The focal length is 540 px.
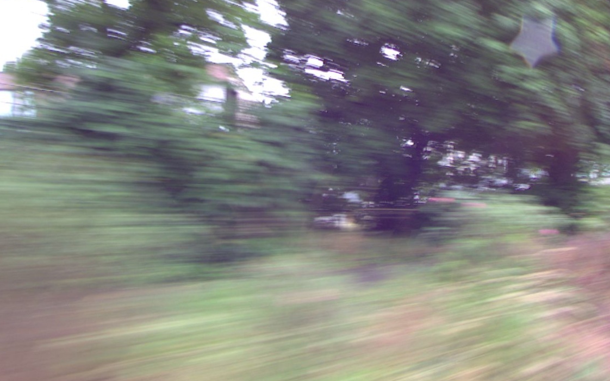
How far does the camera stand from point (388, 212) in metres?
12.5

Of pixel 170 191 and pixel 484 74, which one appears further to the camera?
pixel 484 74

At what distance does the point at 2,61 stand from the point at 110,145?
8.37 meters

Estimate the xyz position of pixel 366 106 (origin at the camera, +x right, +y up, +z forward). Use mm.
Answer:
(1091, 1446, 9600)

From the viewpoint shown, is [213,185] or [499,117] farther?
[499,117]

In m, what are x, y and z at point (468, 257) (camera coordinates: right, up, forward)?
(1.68, -0.67, 5.55)

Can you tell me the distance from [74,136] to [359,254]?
14.3ft

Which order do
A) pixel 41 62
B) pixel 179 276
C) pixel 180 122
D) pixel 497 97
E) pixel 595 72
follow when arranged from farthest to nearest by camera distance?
pixel 41 62, pixel 595 72, pixel 497 97, pixel 180 122, pixel 179 276

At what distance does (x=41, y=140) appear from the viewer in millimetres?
6176

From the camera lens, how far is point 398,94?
787 cm

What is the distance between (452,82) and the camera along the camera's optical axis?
26.7 feet

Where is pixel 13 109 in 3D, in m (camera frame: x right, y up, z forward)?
(-3.20, 0.86, 5.97)

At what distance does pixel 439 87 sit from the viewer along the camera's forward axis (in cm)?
819

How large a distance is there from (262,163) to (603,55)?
20.3 feet

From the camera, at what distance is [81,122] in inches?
251

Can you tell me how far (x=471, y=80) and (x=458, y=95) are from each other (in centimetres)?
29

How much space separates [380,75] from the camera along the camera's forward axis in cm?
792

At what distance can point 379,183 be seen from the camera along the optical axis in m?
13.4

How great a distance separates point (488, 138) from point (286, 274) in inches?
316

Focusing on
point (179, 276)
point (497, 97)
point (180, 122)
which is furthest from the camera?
point (497, 97)

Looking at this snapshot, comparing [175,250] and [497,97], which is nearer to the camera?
[175,250]

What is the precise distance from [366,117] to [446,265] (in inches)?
179

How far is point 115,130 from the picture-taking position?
6214 millimetres
